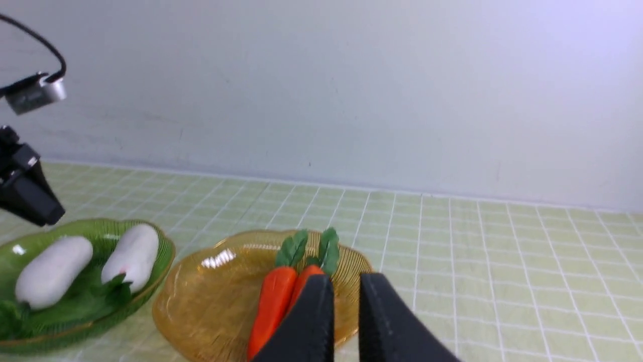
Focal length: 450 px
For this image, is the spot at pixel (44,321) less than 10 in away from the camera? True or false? false
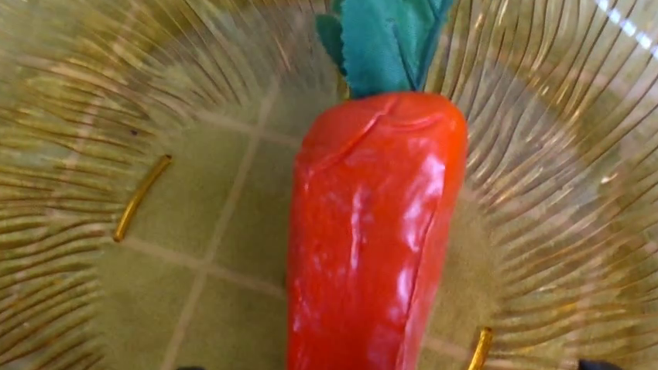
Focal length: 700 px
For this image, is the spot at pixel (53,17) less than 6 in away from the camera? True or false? false
